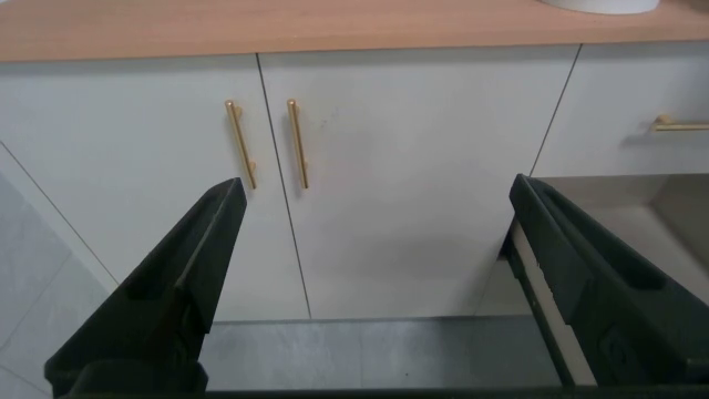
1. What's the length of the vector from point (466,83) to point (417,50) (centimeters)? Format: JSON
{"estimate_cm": 8.6}
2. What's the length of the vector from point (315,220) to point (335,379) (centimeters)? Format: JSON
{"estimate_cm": 48.0}
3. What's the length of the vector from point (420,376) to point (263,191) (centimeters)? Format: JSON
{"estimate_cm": 62.9}
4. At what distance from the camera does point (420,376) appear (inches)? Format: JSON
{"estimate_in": 35.0}
